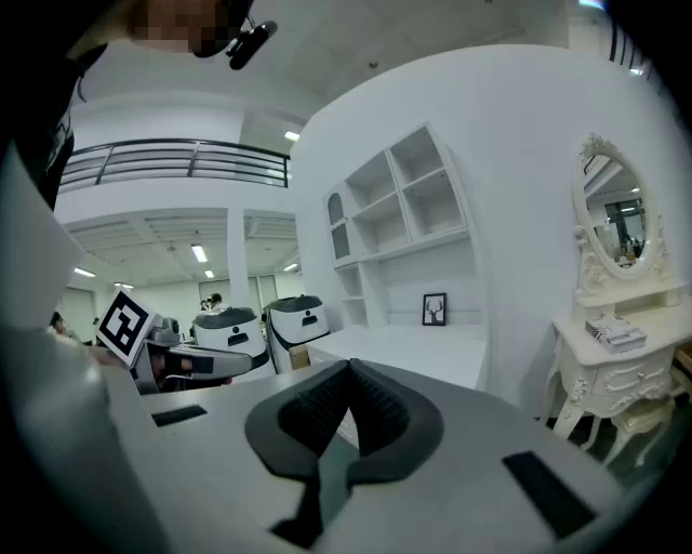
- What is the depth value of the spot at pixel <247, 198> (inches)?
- That's 86.2 inches.
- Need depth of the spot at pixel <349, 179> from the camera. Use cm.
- 122.3 centimetres, roughly.
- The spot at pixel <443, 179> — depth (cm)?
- Roughly 76.3 centimetres from the viewpoint.
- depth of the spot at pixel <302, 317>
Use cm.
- The camera is 156.3 centimetres from the spot at pixel <302, 317>.
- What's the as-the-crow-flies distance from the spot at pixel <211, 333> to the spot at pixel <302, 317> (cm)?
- ~83.1 centimetres
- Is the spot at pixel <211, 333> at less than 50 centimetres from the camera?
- no
